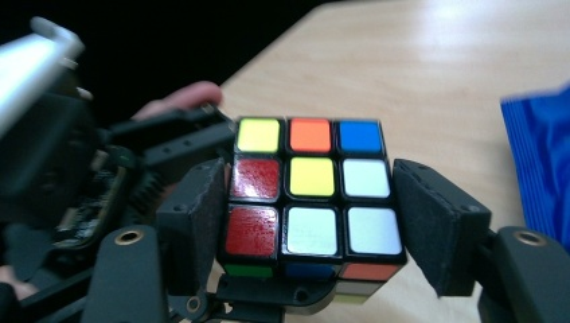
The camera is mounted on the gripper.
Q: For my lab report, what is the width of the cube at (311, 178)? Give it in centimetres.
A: 5.2
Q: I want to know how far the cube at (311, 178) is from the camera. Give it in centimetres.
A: 9.4
